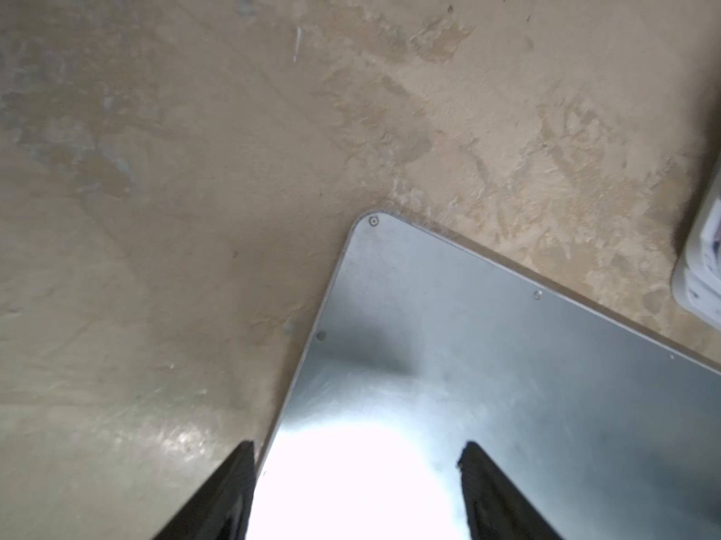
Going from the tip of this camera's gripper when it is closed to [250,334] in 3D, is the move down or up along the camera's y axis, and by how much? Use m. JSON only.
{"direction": "up", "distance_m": 0.027}

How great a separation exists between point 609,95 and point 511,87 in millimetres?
50

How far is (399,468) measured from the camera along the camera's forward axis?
0.124 metres

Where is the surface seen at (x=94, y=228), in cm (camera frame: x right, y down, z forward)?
(-8.5, -1.2, 9.7)

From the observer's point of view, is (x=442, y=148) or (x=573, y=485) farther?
(x=573, y=485)

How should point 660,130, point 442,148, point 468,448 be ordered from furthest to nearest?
1. point 660,130
2. point 442,148
3. point 468,448

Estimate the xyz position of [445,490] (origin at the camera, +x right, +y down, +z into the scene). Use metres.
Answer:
(0.036, 0.088, 0.131)

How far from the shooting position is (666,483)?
157mm

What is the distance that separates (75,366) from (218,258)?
0.182ft

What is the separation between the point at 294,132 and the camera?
105 millimetres

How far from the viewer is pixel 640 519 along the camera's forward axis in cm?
15.6

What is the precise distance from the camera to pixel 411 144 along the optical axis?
0.114 m

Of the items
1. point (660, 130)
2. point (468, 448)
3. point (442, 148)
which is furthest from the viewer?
point (660, 130)

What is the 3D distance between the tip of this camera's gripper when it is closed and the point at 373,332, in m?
0.033

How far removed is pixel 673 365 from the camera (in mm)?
151

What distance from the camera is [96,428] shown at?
0.103 meters

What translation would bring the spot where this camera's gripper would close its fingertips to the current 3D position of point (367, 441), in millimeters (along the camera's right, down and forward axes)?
(2, 15, 24)

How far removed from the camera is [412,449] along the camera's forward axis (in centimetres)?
12.5

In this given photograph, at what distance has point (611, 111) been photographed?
132 millimetres

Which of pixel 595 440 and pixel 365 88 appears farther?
pixel 595 440

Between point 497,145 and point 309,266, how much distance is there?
3.50 inches

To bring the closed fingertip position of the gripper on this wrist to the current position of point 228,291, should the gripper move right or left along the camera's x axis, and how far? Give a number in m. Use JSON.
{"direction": "left", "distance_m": 0.047}

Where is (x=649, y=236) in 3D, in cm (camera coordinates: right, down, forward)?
(13.7, -1.5, 14.2)

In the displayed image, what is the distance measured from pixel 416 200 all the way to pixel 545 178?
60 mm

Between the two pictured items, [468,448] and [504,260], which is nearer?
[468,448]

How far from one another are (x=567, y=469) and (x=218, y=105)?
0.676 feet

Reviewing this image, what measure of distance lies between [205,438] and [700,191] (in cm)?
24.3
